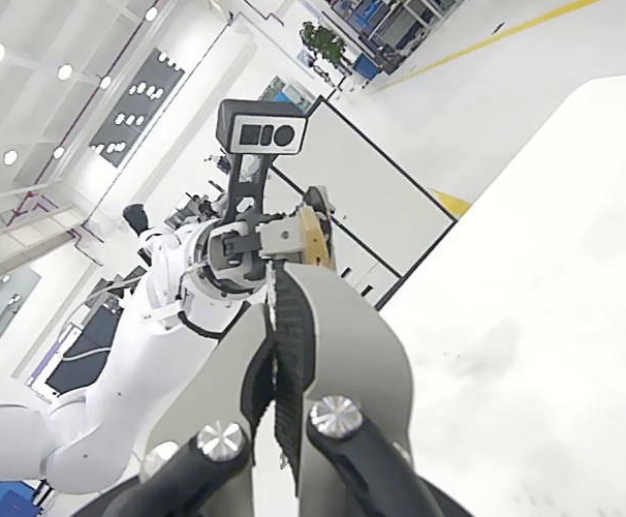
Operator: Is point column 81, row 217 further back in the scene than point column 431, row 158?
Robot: Yes.
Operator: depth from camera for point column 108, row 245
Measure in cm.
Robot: 603 centimetres.
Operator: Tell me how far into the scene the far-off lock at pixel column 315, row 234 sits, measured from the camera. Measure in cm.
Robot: 32 centimetres.
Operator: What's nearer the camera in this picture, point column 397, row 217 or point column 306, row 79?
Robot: Point column 397, row 217.
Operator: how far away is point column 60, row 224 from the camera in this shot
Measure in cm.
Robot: 613 centimetres.
